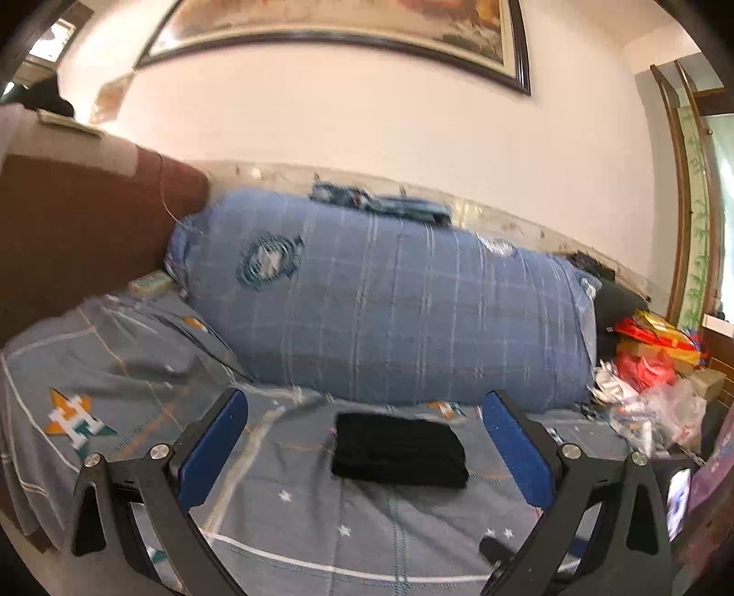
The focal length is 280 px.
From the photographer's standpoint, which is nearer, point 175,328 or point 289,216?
point 175,328

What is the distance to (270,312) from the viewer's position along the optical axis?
2.027 ft

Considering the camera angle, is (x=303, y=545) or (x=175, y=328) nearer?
(x=303, y=545)

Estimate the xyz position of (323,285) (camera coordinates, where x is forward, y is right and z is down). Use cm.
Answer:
(64.0, -9.5, -4.9)

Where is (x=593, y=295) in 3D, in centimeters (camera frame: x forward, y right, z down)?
(71.0, 75.9, -3.8)

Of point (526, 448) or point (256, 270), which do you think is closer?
point (526, 448)

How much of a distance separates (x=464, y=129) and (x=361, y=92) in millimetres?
401

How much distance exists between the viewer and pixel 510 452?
83 mm

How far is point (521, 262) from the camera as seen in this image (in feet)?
2.38

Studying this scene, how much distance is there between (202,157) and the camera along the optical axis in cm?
81.8

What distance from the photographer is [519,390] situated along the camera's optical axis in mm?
661

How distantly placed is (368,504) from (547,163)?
1.27m

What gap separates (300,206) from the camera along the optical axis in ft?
2.23

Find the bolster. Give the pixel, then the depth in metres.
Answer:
[269, 262], 0.634 metres

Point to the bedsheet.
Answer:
(74, 415)

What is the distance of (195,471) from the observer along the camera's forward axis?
6.5 centimetres

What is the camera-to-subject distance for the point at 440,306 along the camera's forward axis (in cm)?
66.6

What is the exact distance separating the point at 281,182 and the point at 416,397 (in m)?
0.78

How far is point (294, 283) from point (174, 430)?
411mm
